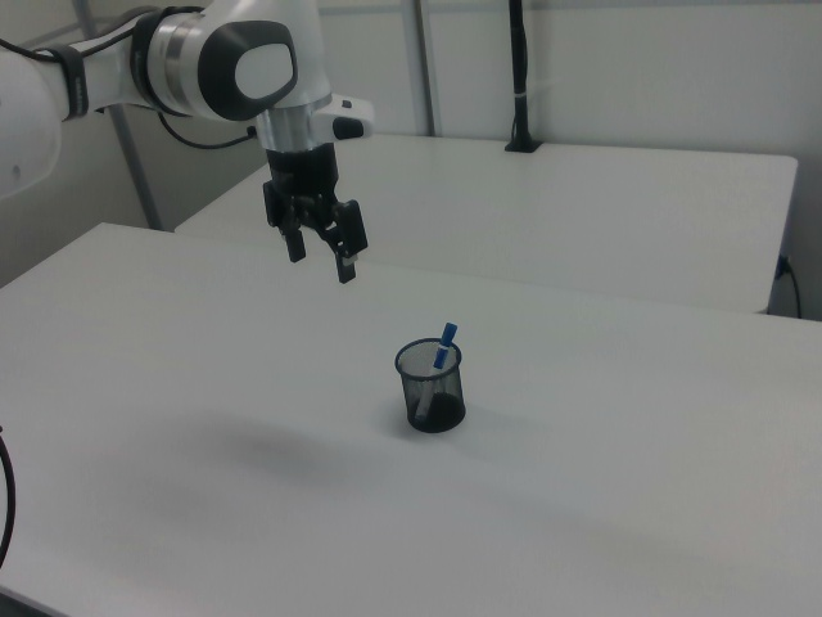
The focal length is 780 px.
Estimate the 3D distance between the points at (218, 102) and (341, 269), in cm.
25.7
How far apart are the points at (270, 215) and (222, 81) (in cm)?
26.6
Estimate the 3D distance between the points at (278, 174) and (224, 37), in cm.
18.4
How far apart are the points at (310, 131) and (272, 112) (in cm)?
4.3
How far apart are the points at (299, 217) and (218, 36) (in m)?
0.259
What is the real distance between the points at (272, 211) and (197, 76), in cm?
26.3
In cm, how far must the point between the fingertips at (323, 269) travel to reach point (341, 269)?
5.3
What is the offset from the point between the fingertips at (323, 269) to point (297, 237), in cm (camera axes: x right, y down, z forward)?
-3.3, -4.0, 1.2
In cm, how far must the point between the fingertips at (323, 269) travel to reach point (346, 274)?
5.4
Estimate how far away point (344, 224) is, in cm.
86.3
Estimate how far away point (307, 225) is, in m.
0.915
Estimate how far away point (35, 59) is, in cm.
66.4
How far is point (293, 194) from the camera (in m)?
0.865
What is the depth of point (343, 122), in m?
0.826
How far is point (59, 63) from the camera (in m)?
0.694
